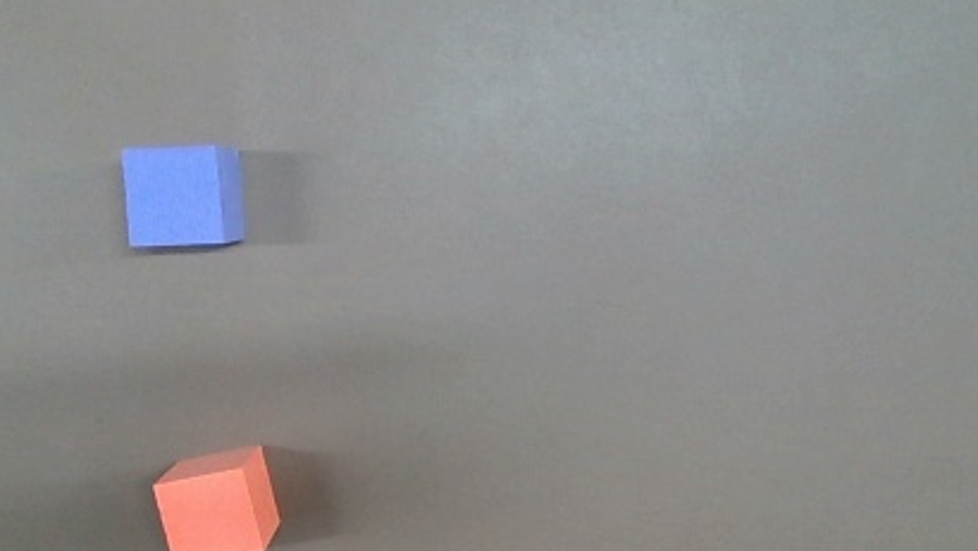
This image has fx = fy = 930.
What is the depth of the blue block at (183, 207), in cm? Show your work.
Actual size ~ 6.0 cm
Opposite edges: (181, 147), (185, 245)
Apparent size = sqrt((185 - 181)**2 + (245 - 147)**2) = 98 px
Depth = focal length * actual size / apparent size = 930 * 6.0 / 98 = 56.9 cm
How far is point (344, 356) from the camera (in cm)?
65.3
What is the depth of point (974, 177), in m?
0.619
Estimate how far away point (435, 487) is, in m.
0.672
